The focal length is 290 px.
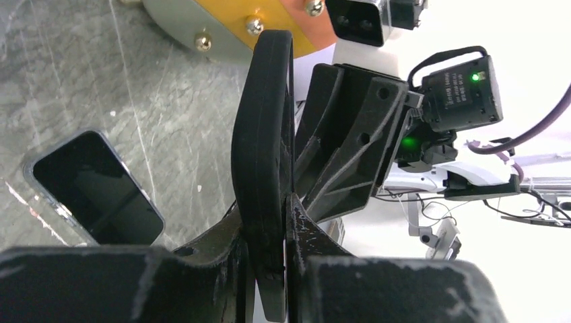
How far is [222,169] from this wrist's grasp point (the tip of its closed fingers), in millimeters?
351

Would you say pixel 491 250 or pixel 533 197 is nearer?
pixel 533 197

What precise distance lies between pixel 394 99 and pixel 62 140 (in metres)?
0.291

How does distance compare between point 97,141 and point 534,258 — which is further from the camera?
point 534,258

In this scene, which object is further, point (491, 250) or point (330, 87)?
point (491, 250)

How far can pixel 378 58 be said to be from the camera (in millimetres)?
212

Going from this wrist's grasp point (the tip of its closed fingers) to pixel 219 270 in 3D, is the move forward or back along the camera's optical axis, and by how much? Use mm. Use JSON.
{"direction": "back", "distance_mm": 93}

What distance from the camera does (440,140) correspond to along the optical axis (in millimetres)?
308

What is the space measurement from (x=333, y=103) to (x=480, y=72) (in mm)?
129

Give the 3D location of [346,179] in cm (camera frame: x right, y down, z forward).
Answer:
(4.2, 1.1, 19.9)

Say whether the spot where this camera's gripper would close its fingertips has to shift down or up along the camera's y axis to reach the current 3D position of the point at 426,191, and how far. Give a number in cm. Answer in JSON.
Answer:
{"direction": "down", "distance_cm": 3.7}

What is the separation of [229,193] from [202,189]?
0.067m

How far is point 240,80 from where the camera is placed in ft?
1.810

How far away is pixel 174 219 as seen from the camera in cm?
38.9

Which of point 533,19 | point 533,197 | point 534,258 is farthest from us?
point 534,258

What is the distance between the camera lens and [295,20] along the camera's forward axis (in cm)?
34.4

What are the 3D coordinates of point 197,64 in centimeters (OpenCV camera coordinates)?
(-13.4, -15.2, 44.6)

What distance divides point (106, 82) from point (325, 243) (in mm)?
330

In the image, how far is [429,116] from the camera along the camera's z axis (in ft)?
0.859

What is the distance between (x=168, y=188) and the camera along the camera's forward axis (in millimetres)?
384

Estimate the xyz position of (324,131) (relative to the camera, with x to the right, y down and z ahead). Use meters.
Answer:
(0.030, -0.024, 0.219)

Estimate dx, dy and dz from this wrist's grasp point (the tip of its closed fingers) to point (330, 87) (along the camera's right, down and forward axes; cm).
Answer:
(3.9, -7.3, 6.3)

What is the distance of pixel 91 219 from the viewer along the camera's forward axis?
283 millimetres

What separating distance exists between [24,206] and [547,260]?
1.344 meters

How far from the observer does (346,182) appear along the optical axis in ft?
0.651

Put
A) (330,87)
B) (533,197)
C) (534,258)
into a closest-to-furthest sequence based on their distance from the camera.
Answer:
(330,87) → (533,197) → (534,258)
